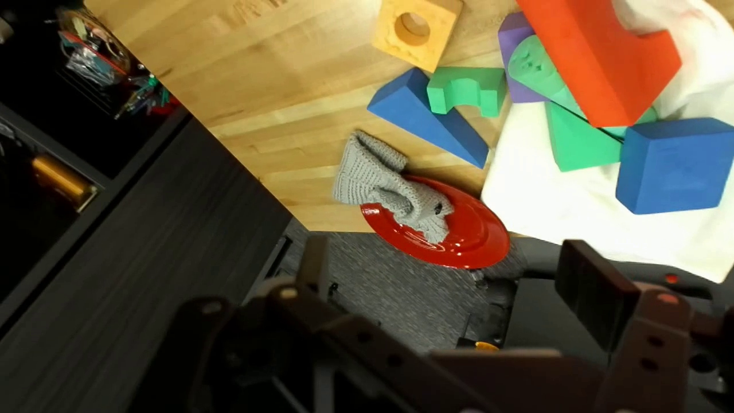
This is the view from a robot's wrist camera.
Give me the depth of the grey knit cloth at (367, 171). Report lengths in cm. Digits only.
64.3

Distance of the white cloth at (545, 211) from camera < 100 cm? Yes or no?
yes

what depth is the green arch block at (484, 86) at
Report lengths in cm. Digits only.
44.2

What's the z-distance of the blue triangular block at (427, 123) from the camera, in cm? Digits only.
51.0

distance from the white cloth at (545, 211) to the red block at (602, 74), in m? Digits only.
0.261

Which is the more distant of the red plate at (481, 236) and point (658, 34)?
red plate at (481, 236)

